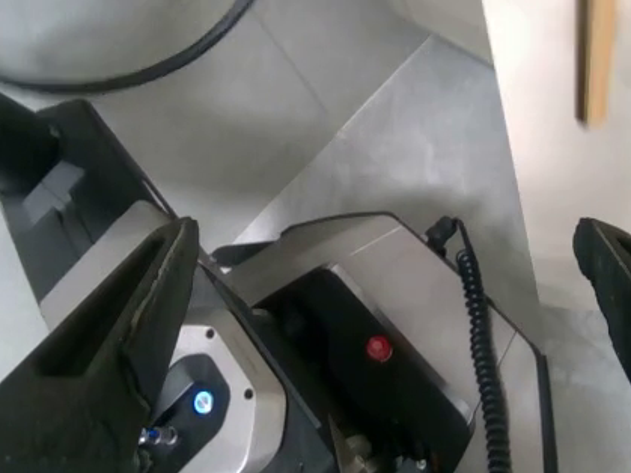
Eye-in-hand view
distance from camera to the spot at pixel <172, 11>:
71.4 centimetres
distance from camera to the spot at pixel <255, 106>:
87.9 centimetres
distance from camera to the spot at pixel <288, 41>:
84.5 centimetres
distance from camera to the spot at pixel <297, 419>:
36.7 centimetres
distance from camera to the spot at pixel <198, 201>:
94.1 centimetres
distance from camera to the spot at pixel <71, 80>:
68.9 centimetres
